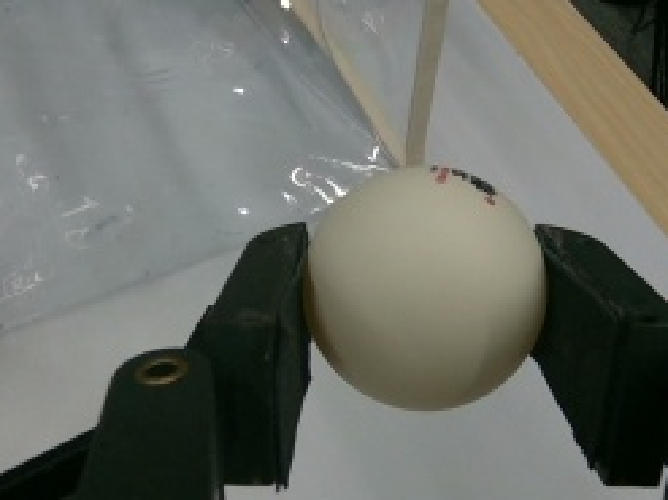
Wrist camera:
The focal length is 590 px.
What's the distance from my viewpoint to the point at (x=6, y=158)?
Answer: Somewhere near 0.305 metres.
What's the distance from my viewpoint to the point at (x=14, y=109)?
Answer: Somewhere near 0.319 metres.
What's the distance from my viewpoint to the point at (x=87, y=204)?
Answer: Somewhere near 0.298 metres.
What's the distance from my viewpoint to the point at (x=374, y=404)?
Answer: Somewhere near 0.265 metres.
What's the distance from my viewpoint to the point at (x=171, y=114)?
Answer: Somewhere near 0.329 metres.
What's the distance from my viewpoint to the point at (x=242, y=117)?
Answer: Somewhere near 0.334 metres.
